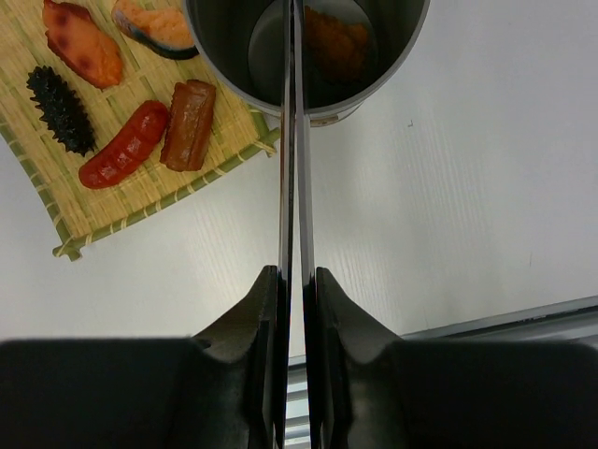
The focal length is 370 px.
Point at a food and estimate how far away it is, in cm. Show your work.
Position in the image: (86, 49)
Edge pixels: (62, 60), (96, 26)
Size in the image = sqrt((96 - 62)**2 + (60 - 26)**2) = 48 px
Actual size ~ 3.8 cm
Distance = focal length * actual size / size in the image = 370 * 3.8 / 48 = 29.3 cm
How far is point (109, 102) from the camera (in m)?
0.304
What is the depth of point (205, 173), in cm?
30.9
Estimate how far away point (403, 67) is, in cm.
29.0
